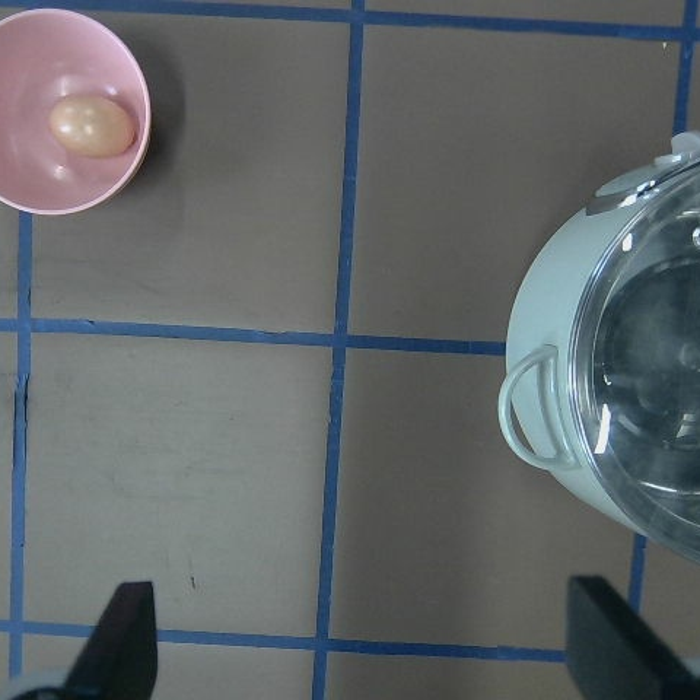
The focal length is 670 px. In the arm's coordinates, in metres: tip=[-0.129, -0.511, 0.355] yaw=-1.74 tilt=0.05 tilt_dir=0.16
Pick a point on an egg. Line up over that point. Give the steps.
Egg: at (94, 126)
Going straight down, the gripper lands at: (327, 402)
Gap right in the picture ≈ -0.160 m
Gap up in the picture ≈ 0.197 m
Picture right, in the arm's axes = (cos(yaw), sin(yaw)) = (cos(-1.74), sin(-1.74)) = (-0.168, -0.986)
Picture up, in the arm's axes = (-sin(yaw), cos(yaw)) = (0.986, -0.168)
Move = gap right × picture right + gap up × picture up = -0.160 × (-0.168, -0.986) + 0.197 × (0.986, -0.168) = (0.221, 0.125) m
Target = tip + move = (-0.129, -0.511) + (0.221, 0.125) = (0.092, -0.386) m
Distance to move = √(0.221² + 0.125²) = 0.254 m
Already lined up (within 0.02 m)? 0.254 ≥ 0.02, so no
